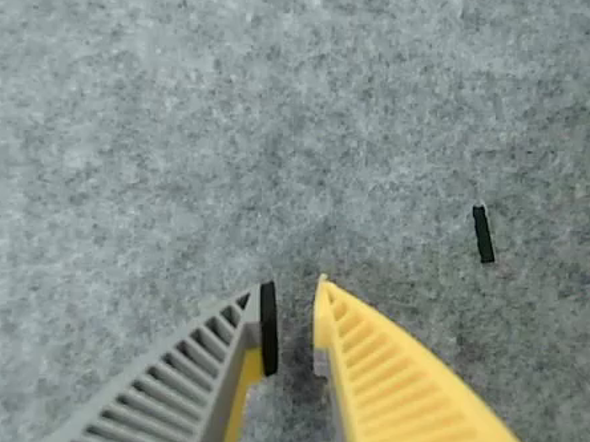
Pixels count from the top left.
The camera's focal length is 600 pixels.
[request] Quick sanity check: the point at <158, 1> more than 290 mm out from the camera? Return a boolean.
[reply] false
[request] How much farther from the viewer is the point at <215, 20> than the point at <198, 414>? In mm, please. No need to be exact.
[reply] 48
[request] The point at <215, 20> from the point at <574, 311>, distance? In mm, please. No need to be exact.
[reply] 103
